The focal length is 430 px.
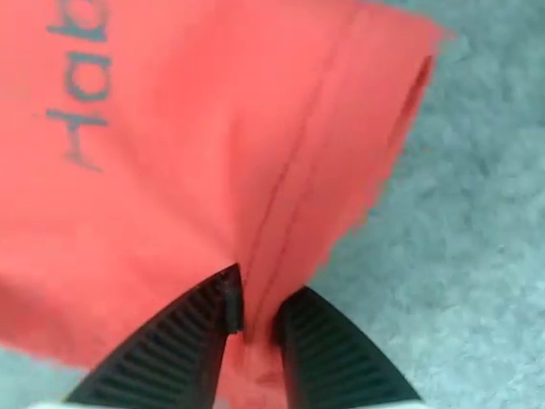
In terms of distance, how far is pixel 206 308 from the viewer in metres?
0.112

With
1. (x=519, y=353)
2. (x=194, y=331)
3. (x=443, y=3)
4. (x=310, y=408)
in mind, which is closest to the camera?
(x=310, y=408)

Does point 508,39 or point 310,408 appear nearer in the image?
point 310,408

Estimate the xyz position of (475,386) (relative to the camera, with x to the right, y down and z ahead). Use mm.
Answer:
(88, 79, 186)

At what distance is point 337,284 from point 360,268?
0.011m

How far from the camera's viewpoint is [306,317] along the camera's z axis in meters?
0.110

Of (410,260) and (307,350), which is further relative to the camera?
(410,260)

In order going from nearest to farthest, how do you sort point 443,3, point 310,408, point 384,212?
1. point 310,408
2. point 443,3
3. point 384,212

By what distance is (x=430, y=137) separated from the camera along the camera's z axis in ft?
0.456

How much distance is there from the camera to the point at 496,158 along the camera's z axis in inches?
5.52

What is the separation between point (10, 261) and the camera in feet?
0.550

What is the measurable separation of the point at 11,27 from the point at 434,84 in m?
0.127

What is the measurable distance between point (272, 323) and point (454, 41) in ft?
0.327

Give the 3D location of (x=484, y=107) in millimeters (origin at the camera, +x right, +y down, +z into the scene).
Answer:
(66, -30, 134)

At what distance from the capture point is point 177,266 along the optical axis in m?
0.159

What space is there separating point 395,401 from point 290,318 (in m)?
0.036

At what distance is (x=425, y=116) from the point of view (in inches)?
5.36

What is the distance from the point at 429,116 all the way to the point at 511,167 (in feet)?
0.110

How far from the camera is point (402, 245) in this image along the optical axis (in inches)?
6.22

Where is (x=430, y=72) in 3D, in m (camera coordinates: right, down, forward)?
(0.048, -0.040, 0.130)

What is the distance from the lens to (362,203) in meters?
0.146

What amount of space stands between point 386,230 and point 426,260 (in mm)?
20

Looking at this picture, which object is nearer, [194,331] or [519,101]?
[194,331]
